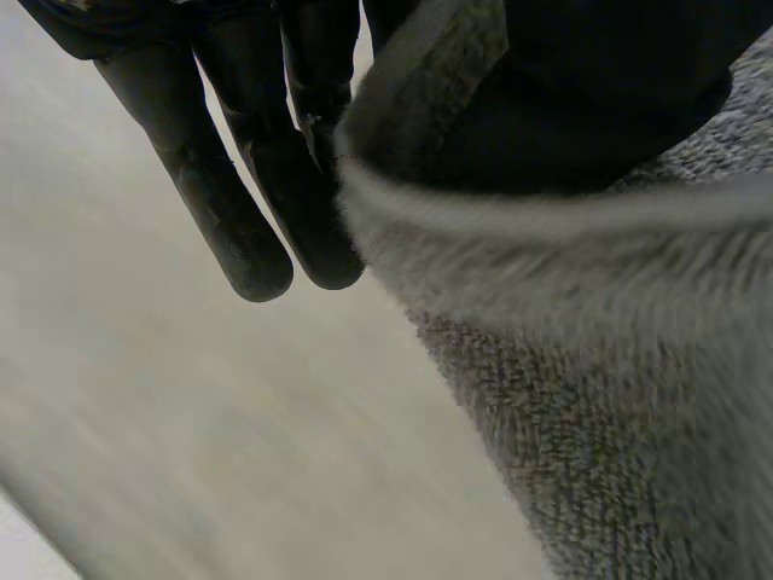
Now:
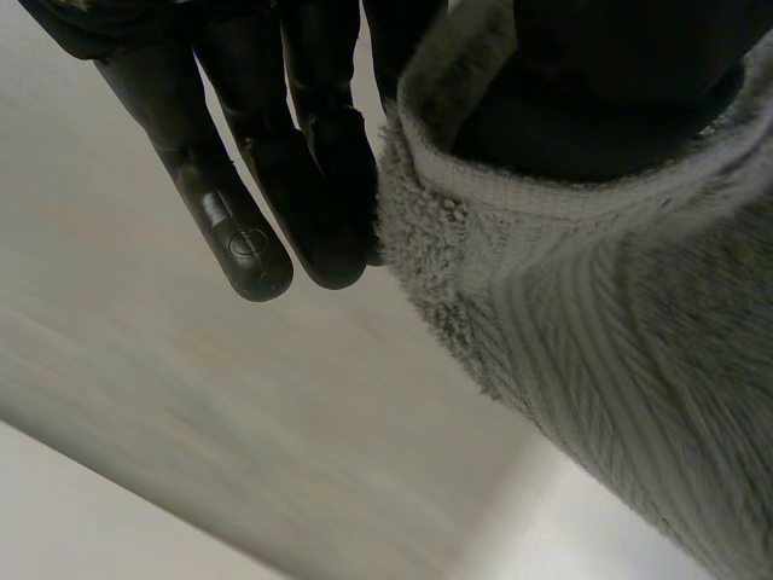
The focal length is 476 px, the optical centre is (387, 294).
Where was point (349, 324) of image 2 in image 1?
[356, 473]
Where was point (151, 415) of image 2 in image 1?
[146, 527]
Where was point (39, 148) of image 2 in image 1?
[114, 259]
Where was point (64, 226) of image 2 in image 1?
[115, 331]
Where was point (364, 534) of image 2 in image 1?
out of view
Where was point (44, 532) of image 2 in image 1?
out of view
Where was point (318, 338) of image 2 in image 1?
[323, 482]
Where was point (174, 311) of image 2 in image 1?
[193, 428]
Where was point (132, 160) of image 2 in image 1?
[189, 282]
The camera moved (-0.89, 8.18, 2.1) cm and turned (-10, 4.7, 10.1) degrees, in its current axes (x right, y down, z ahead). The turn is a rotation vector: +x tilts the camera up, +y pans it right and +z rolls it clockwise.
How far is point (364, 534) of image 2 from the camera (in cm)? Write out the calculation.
Match in image 1: out of view, so can't triangulate
Depth by eye ≈ 56.8 cm
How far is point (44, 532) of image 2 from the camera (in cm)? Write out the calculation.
Match in image 1: out of view, so can't triangulate
Depth by eye ≈ 41.5 cm
